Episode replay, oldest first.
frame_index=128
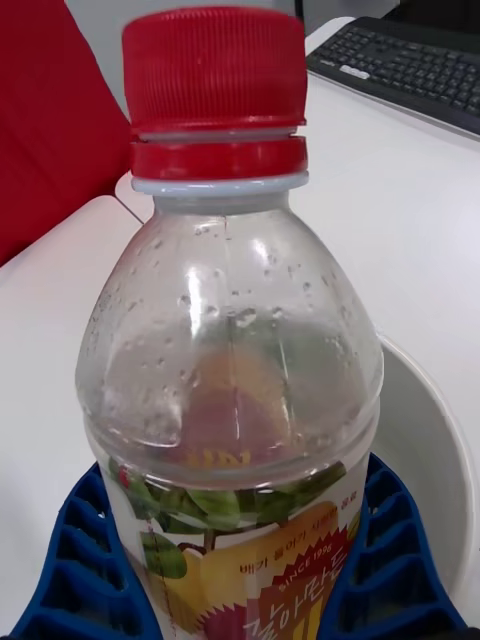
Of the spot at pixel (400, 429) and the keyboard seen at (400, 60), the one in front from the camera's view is the spot at pixel (400, 429).
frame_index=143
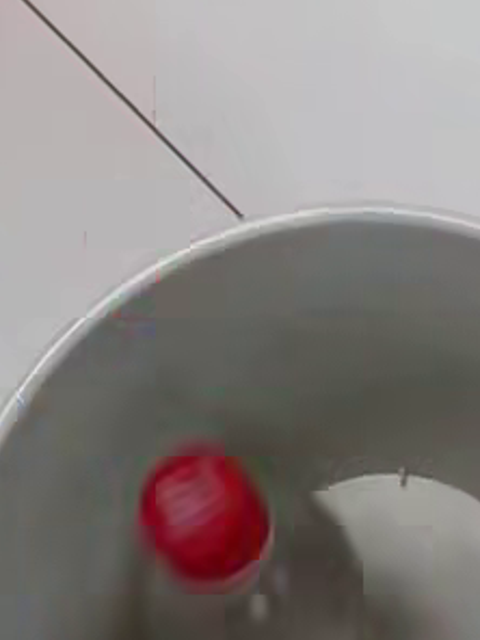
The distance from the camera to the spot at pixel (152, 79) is 55.7 cm.
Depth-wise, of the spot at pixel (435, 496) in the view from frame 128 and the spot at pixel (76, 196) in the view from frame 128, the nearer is the spot at pixel (435, 496) in the view from frame 128.
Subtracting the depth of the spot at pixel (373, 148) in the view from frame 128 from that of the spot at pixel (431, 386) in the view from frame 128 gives -38.6 cm.
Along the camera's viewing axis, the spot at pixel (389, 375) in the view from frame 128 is 25.4 cm out.
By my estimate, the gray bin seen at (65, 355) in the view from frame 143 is 24.7 cm from the camera.
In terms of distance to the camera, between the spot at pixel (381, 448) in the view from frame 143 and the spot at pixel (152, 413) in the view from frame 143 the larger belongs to the spot at pixel (381, 448) in the view from frame 143.
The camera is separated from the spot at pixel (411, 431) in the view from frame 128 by 25.9 cm.
